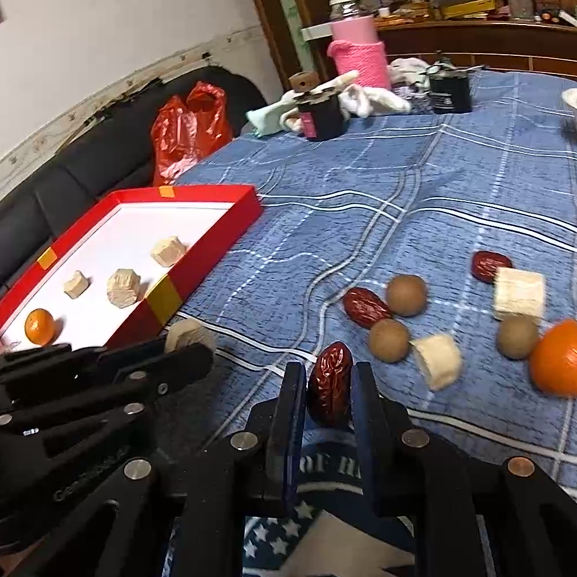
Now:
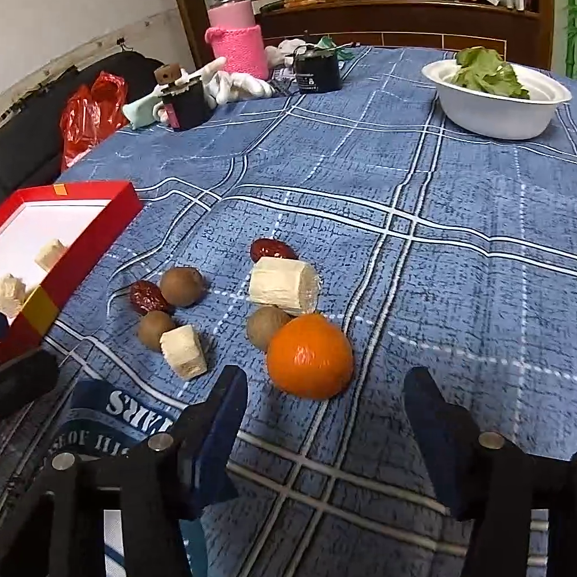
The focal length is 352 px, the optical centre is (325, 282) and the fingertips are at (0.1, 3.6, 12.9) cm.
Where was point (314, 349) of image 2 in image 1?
out of view
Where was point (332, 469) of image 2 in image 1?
out of view
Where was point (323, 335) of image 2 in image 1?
out of view
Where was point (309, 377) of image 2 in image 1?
out of view
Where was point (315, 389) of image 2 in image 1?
out of view
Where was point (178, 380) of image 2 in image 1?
[421, 390]
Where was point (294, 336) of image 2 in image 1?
[560, 342]
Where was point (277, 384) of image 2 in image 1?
[540, 387]
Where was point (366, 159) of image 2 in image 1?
[532, 181]
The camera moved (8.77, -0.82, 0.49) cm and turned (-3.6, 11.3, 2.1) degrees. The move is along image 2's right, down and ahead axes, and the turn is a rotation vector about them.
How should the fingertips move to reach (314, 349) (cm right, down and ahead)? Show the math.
Same point in image 1: out of view, so can't triangulate
Estimated depth ≈ 13.0 cm
Right of the camera = (x − centre x) × depth ÷ focal length = (314 − 325) × 13.0 ÷ 352 = -0.4 cm
Down from the camera = (y − centre y) × depth ÷ focal length = (349 − 282) × 13.0 ÷ 352 = 2.5 cm
From the fingertips = (right, down, depth) − fingertips = (-0.4, 2.5, 13.0) − (0.1, 3.6, 12.9) = (-0.5, -1.1, 0.1) cm
Between the fingers? maybe
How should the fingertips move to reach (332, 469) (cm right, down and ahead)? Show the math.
Same point in image 1: out of view, so can't triangulate
Estimated depth ≈ 12.3 cm
Right of the camera ≈ 0.3 cm
Down from the camera ≈ 7.3 cm
From the fingertips = (right, down, depth) − fingertips = (0.3, 7.3, 12.3) − (0.1, 3.6, 12.9) = (0.2, 3.7, -0.6) cm
Between the fingers? no
